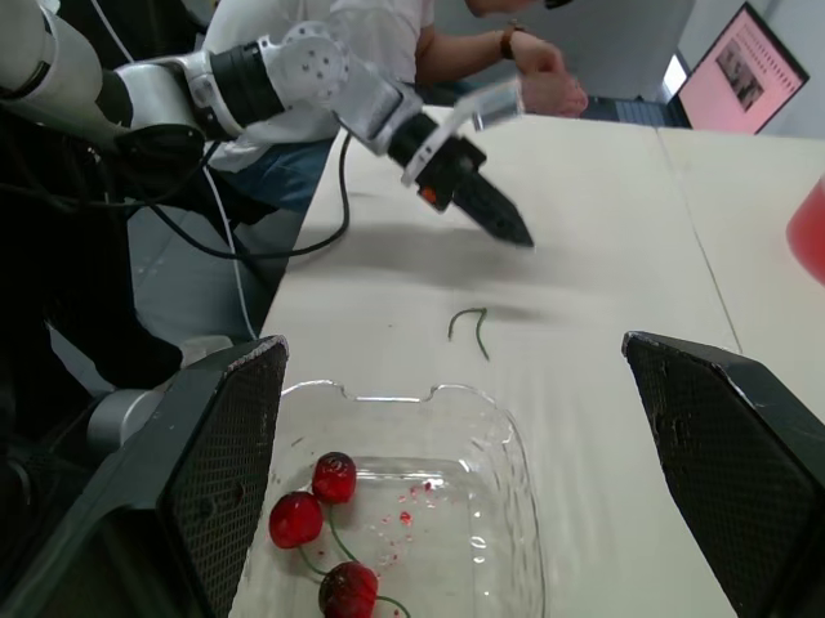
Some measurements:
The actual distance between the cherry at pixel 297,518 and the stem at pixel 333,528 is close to 3.6 cm.
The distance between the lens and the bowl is 31.5 cm.
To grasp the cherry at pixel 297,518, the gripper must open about 2.9 cm.
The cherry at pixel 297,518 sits 28.2 cm from the camera.
